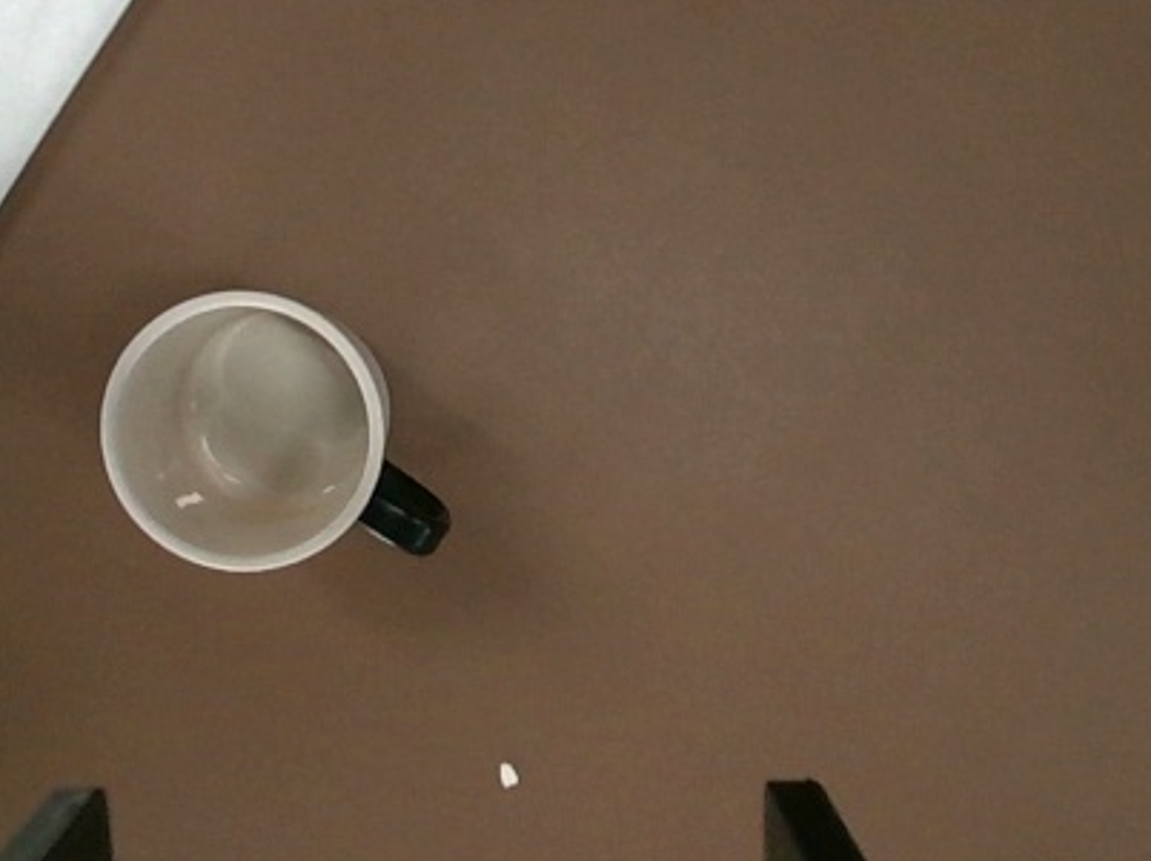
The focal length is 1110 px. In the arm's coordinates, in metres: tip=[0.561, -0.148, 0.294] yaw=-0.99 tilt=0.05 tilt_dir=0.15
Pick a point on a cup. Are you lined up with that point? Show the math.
Cup: pixel (241, 413)
Spot straight below the gripper: (464, 493)
Gap right in the image: about -0.090 m
Gap up in the image: about 0.035 m
Image right, in the arm's axes = (cos(yaw), sin(yaw)) = (cos(-0.99), sin(-0.99)) = (0.549, -0.836)
Image up, in the arm's axes = (-sin(yaw), cos(yaw)) = (0.836, 0.549)
Move = gap right * image right + gap up * image up = -0.090 * (0.549, -0.836) + 0.035 * (0.836, 0.549) = (-0.020, 0.094) m
Goal = tip + move = (0.561, -0.148) + (-0.020, 0.094) = (0.541, -0.054) m
Length of the move = sqrt((-0.020)^2 + 0.094^2) = 0.096 m
Lined up (within 0.02 m)? 0.096 >= 0.02, so no
